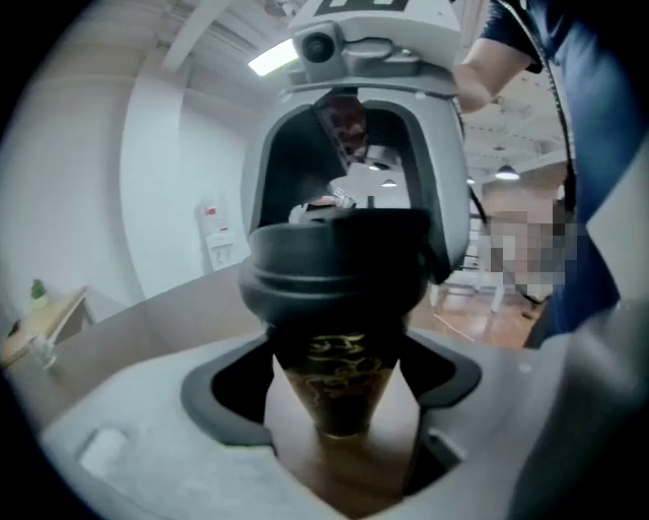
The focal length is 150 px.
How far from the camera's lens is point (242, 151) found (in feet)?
5.155

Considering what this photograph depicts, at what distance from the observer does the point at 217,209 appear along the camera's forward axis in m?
1.264

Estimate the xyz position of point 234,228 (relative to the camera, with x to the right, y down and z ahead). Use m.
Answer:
(-1.159, -0.376, 1.687)

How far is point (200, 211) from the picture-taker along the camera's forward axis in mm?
1276

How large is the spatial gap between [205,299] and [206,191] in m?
1.584

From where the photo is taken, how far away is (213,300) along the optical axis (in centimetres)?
35.5

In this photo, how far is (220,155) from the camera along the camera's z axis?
4.381 ft

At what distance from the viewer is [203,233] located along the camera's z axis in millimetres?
1341

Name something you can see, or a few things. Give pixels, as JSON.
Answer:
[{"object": "travel cup", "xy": [336, 377]}]

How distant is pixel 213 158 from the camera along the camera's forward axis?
1272 millimetres

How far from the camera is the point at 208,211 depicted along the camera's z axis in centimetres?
121.0

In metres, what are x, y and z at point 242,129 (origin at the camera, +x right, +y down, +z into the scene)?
(-1.118, -1.681, 1.471)

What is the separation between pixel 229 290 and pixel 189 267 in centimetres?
138.3
